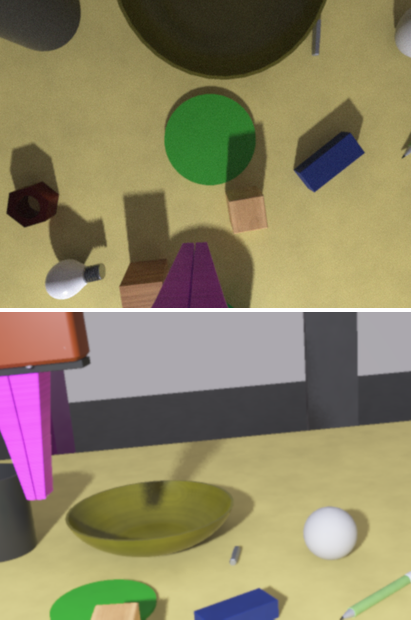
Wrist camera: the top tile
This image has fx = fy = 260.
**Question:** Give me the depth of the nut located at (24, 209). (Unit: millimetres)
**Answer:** 272 millimetres

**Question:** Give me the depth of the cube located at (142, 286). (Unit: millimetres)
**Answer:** 254 millimetres

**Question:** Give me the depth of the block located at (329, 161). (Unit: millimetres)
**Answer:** 266 millimetres

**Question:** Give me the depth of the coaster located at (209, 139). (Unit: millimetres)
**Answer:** 273 millimetres

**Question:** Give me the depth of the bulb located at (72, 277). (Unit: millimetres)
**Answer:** 262 millimetres

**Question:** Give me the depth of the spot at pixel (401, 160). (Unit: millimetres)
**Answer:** 287 millimetres

